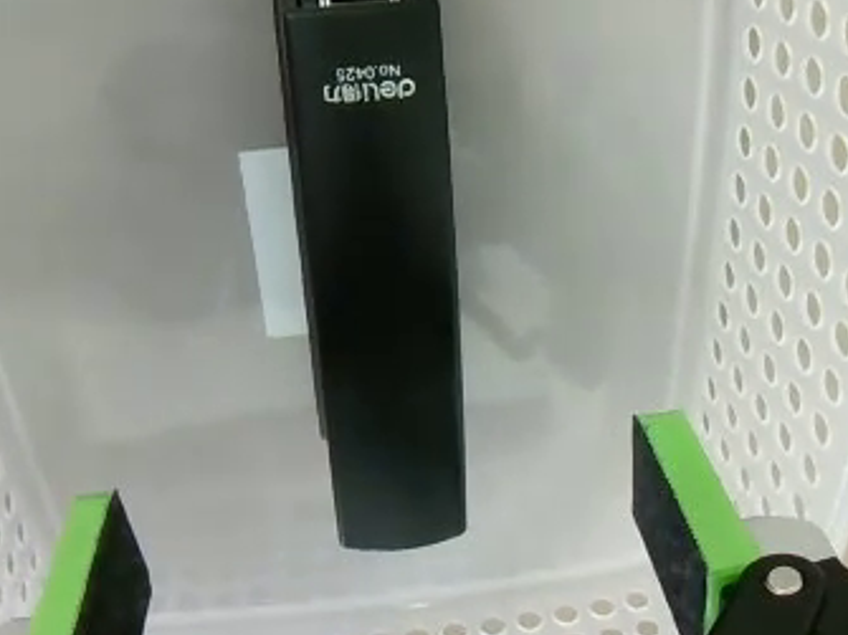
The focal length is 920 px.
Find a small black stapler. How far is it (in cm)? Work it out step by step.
Location: (365, 259)
Endpoints: (301, 263), (455, 249)
Span in the image = √((455 - 301)² + (263 - 249)²) = 155 px
Actual span ≈ 3.0 cm
Depth = focal length × actual span / span in the image = 920 × 3.0 / 155 = 17.8 cm
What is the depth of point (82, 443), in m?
0.23
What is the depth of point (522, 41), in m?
0.21
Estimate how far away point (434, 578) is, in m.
0.27
